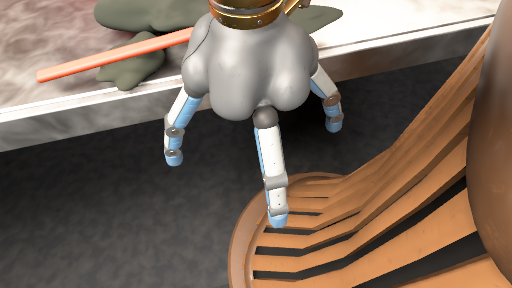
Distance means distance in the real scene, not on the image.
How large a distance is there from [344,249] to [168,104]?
374 mm

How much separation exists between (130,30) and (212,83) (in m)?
0.36

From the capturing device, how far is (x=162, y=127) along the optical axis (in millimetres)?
1494

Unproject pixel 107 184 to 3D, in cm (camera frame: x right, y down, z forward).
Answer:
(-69.9, 19.1, 131.5)

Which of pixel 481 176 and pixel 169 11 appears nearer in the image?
pixel 481 176

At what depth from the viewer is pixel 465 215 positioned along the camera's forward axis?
0.18m

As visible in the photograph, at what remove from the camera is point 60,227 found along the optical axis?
120.7 centimetres

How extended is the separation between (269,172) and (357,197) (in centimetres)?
31.8

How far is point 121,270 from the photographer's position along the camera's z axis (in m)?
1.10

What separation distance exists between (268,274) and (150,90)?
0.55m

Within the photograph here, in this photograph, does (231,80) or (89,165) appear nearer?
(231,80)

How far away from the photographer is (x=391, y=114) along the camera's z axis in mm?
1480

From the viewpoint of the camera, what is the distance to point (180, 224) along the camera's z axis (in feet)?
3.92

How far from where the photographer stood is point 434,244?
20.5 centimetres

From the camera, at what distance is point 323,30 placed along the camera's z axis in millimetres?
519

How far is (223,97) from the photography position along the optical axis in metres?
0.23

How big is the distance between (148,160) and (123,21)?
3.227 ft

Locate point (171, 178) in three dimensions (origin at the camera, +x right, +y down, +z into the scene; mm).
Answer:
(-399, 163, 1319)

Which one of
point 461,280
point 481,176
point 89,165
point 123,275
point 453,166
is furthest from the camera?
point 89,165

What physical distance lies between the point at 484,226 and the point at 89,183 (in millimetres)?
1491

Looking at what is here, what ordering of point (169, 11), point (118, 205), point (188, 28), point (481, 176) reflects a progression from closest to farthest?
point (481, 176), point (188, 28), point (169, 11), point (118, 205)

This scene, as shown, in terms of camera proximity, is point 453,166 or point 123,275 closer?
point 453,166

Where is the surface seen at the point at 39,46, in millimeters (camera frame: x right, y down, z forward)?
(-409, -184, 528)
